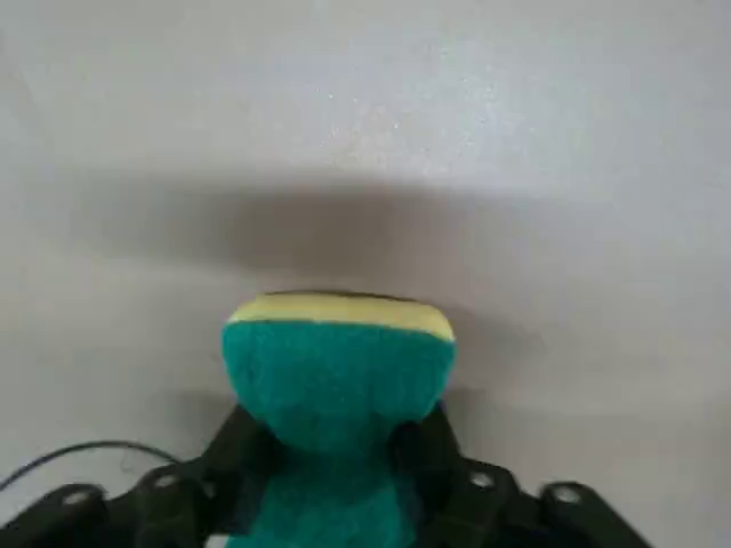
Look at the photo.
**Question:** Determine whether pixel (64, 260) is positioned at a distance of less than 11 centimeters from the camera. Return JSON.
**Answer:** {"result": false}

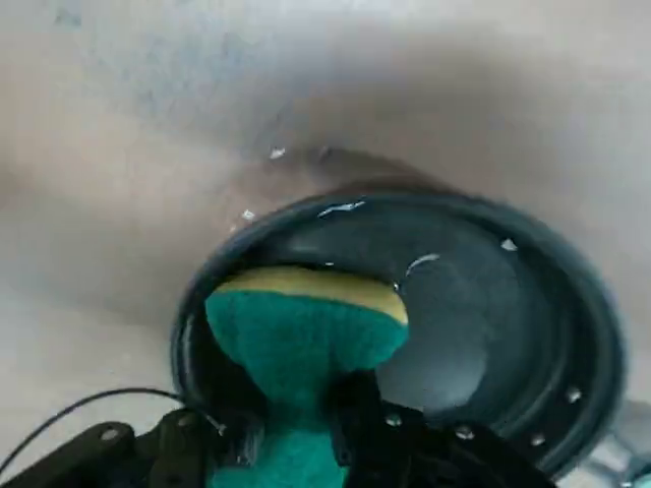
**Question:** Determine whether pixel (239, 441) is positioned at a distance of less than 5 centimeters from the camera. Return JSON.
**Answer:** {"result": false}

